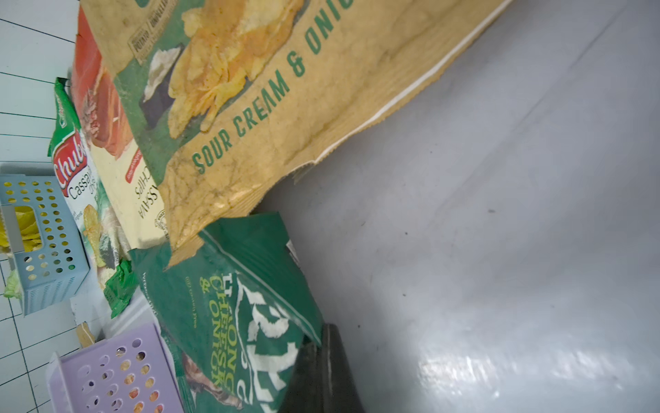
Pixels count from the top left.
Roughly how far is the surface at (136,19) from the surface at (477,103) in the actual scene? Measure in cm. 21.5 centimeters
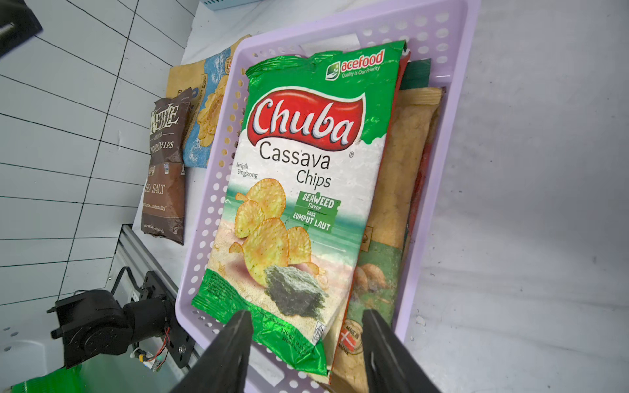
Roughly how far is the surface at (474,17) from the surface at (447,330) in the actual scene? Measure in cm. 23.3 centimeters
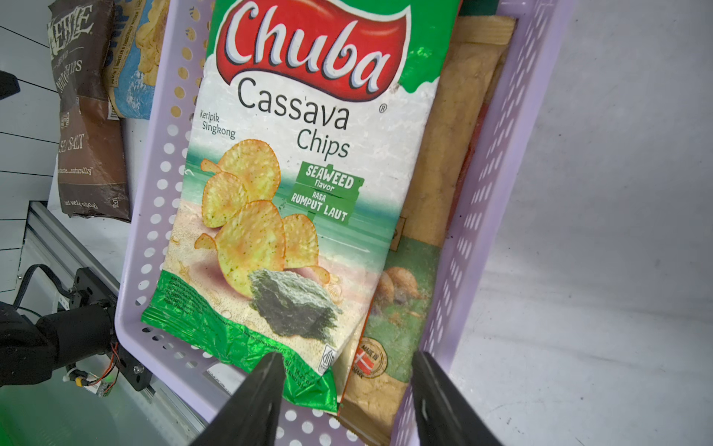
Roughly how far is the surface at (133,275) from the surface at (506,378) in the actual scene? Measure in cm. 31.1 centimeters
